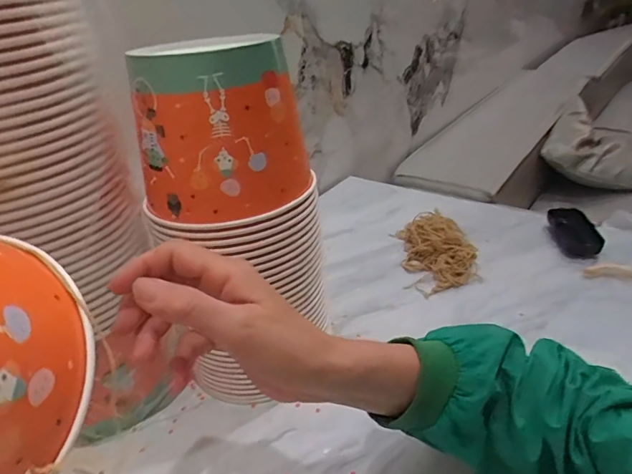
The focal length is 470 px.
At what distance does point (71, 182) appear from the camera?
359 mm

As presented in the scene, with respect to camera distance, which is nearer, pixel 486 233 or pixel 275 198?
pixel 275 198

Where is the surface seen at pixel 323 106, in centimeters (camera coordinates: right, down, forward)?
(1.4, -24.8, 88.9)

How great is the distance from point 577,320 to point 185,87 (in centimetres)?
50.7

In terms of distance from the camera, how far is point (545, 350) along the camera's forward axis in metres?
0.380

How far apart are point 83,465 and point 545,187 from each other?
1207 mm

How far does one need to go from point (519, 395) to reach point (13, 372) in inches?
12.83

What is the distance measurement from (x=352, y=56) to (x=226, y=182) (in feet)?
2.165

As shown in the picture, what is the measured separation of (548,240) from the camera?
70.2cm

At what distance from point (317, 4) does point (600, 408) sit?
1.218 meters

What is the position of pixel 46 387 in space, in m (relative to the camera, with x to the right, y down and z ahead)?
(-0.120, 0.067, 0.209)

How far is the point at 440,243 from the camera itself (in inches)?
26.64

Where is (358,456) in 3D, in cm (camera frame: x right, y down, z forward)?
(4.0, 20.4, 43.5)

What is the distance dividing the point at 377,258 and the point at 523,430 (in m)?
0.395

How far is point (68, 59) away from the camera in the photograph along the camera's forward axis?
13.19 inches

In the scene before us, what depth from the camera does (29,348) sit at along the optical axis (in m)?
0.205

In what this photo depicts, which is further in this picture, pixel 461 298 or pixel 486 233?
pixel 486 233

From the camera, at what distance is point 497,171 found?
149.8 centimetres

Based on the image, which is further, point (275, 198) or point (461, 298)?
point (461, 298)

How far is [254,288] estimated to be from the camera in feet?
0.928

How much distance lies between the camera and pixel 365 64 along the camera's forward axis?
99.1 cm

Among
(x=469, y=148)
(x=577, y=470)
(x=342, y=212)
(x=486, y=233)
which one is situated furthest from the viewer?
(x=469, y=148)

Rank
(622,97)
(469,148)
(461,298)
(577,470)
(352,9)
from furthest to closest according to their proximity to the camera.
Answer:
(622,97) → (469,148) → (352,9) → (461,298) → (577,470)
